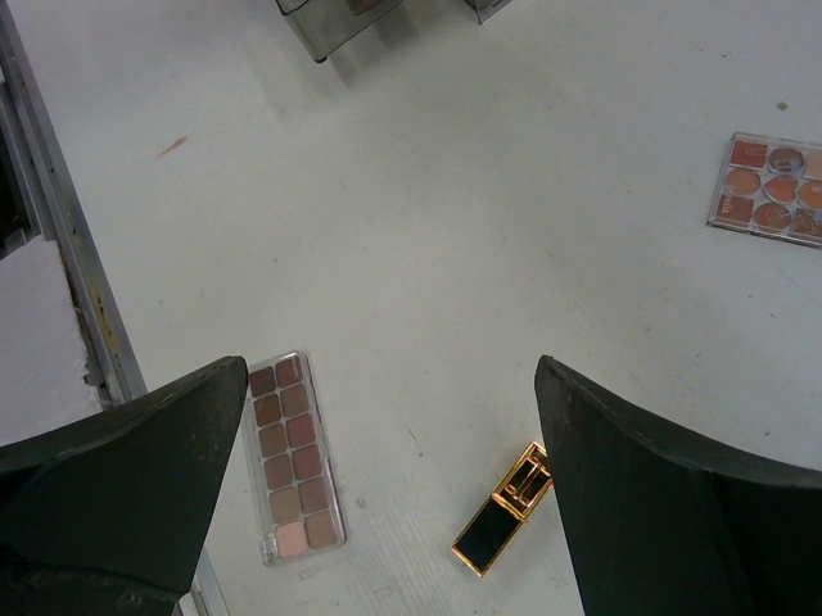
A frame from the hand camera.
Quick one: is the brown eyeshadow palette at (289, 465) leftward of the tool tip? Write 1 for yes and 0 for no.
1
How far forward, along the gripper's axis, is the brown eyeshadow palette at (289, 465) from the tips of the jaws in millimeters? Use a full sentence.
In the gripper's forward direction, the gap from the tips to the brown eyeshadow palette at (289, 465) measures 49 mm.
